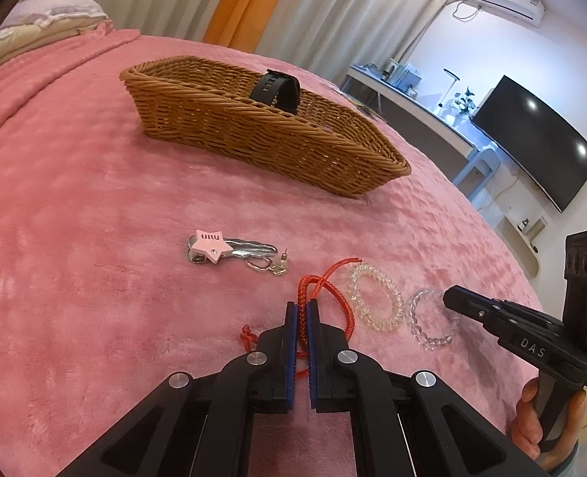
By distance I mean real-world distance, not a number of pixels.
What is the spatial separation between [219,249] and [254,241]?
0.092ft

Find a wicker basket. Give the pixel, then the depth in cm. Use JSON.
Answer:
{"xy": [262, 136], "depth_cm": 19.6}

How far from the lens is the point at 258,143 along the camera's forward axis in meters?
0.203

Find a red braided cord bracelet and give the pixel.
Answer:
(332, 291)

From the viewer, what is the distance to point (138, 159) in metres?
0.164

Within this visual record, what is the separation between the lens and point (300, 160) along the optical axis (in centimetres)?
21.7

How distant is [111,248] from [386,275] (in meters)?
0.191

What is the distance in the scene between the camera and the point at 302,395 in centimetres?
9.9

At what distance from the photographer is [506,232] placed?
1.300m

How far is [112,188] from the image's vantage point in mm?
134

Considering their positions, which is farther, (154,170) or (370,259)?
(370,259)

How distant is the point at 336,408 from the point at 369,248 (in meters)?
0.161

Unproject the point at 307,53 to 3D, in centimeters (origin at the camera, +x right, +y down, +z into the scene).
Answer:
(10.1, -154.3, 166.5)

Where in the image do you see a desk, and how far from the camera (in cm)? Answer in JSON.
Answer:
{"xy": [417, 108], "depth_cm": 133.5}

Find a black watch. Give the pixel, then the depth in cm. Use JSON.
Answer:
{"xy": [277, 89], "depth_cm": 18.2}

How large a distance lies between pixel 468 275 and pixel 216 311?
30.1 cm

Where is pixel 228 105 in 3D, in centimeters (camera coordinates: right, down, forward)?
(-4.8, -9.6, 15.9)

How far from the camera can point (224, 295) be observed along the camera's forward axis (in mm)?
122

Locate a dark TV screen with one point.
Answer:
(535, 140)

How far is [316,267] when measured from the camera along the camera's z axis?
6.44 inches

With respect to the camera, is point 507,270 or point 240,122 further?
point 507,270

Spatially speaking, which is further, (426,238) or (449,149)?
(449,149)

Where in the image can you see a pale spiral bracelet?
(374, 297)
